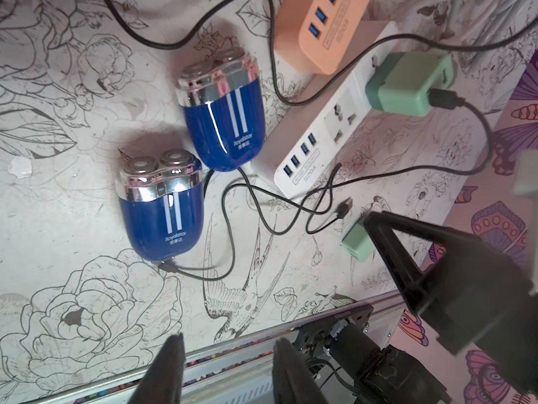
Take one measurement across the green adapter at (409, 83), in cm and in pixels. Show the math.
Real span ≈ 5.0 cm
Opposite edges: (409, 52), (409, 115)
Span in the image = 115 - 52 = 63 px
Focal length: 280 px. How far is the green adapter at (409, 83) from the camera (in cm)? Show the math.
Distance from the camera = focal length × real span / span in the image = 280 × 5.0 / 63 = 22.2 cm
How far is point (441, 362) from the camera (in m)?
0.61
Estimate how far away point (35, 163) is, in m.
0.16
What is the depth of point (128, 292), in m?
0.23
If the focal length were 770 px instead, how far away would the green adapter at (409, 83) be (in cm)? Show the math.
Distance from the camera = focal length × real span / span in the image = 770 × 5.0 / 63 = 61.1 cm
